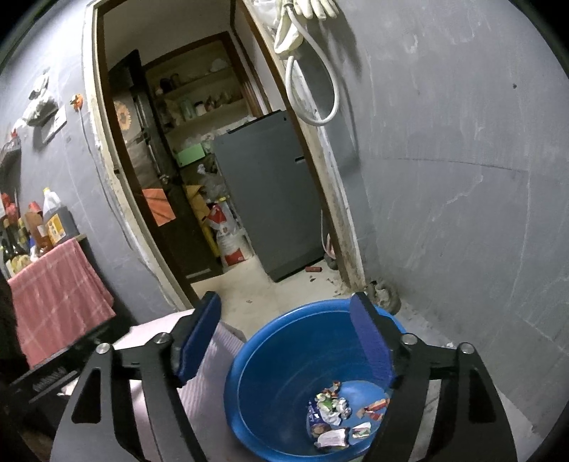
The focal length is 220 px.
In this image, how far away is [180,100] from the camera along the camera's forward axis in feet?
5.107

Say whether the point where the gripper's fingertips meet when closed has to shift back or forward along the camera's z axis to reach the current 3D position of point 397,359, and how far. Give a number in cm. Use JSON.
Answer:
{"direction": "back", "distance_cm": 6.4}

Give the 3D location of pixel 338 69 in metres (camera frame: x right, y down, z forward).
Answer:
(0.178, -0.537, 0.534)

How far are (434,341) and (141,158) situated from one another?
6.329 ft

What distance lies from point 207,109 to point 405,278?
6.431ft

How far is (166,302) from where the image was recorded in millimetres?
747

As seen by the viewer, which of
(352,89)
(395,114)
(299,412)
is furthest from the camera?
(352,89)

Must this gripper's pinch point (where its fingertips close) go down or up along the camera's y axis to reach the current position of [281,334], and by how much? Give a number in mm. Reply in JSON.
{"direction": "down", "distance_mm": 134}

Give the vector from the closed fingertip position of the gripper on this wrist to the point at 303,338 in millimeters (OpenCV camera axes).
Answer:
(38, 150, 241)

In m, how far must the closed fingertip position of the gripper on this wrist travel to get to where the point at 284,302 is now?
0.981

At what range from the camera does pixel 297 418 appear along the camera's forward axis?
350mm

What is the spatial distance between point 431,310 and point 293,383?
0.539m

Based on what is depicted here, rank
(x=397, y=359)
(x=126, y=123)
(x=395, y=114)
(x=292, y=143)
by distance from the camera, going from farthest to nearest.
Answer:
1. (x=126, y=123)
2. (x=292, y=143)
3. (x=395, y=114)
4. (x=397, y=359)

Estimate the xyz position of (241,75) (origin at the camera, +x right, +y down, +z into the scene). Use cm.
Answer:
(-36.1, -142.5, 152.6)

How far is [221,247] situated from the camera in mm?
1648

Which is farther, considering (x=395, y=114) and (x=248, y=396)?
(x=395, y=114)

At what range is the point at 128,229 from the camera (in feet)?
2.100

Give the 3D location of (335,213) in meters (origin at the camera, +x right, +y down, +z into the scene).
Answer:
(0.201, -0.090, 0.814)

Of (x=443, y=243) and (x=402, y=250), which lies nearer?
(x=443, y=243)

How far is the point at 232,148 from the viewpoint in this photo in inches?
38.21

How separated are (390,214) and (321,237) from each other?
57.2cm

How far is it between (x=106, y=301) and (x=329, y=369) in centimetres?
75.8

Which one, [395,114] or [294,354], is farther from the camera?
[395,114]

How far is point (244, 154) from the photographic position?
995 millimetres

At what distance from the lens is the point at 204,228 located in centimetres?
160.4

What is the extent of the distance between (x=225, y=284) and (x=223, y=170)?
31.84 inches

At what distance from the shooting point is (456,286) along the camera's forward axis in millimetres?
444
